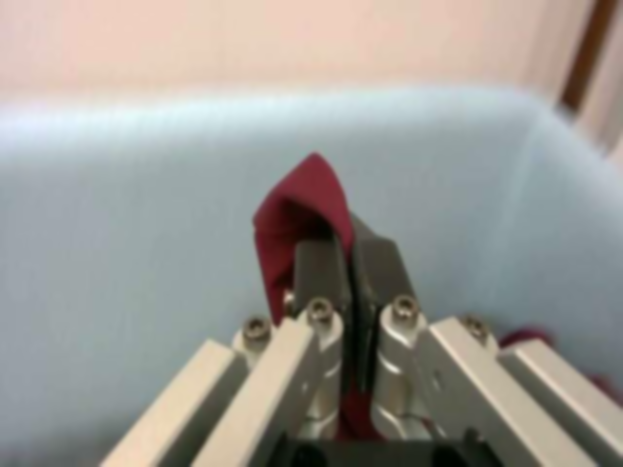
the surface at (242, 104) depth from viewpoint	49 cm
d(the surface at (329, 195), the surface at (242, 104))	40 cm
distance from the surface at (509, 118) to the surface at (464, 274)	25 cm
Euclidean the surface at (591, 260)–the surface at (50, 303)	86 cm
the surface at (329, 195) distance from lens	13 cm
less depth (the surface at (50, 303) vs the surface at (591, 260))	The surface at (50, 303)
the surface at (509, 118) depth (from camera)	59 cm
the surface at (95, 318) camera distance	45 cm
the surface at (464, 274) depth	69 cm
